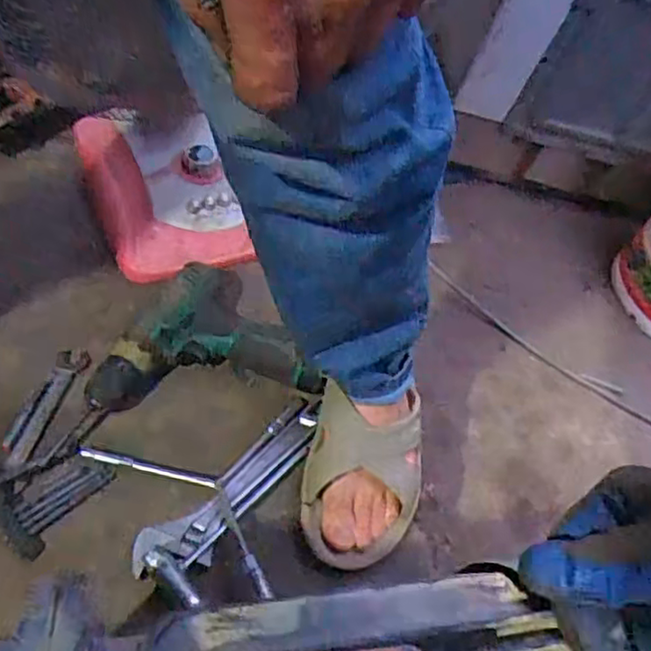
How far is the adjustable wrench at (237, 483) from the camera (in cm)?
62.0
